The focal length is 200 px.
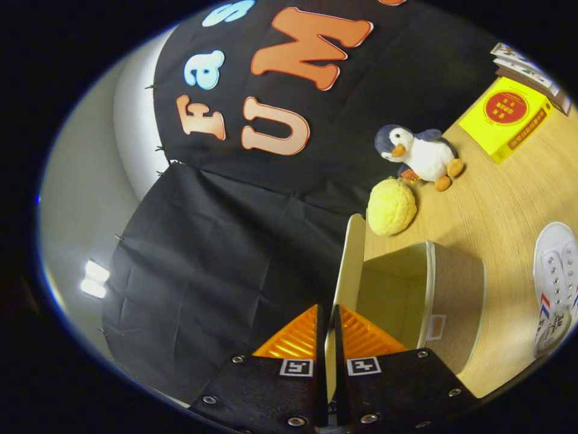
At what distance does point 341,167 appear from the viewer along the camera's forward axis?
2.739 feet

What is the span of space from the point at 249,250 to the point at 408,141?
86.7cm

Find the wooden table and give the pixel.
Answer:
(511, 199)

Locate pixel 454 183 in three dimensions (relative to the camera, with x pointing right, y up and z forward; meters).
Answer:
(0.376, 0.096, 0.332)

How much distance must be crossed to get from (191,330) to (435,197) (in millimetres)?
1173

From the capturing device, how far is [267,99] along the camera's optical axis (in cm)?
60.0

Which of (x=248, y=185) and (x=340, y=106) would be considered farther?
(x=248, y=185)

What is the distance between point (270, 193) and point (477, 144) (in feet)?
3.198

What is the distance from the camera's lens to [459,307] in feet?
0.486

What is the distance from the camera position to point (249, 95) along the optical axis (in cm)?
59.5

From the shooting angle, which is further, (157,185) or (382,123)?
(157,185)

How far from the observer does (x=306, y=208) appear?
1.055 metres

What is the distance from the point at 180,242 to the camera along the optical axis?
3.091 ft

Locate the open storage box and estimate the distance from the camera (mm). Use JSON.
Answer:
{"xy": [450, 295], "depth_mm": 152}

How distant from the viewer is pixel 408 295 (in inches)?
12.64

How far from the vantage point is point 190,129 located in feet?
2.739

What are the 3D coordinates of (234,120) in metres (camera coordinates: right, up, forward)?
(-0.251, 0.468, 0.730)

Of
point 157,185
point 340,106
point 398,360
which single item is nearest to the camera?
point 398,360

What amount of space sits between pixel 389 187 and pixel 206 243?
0.887 meters
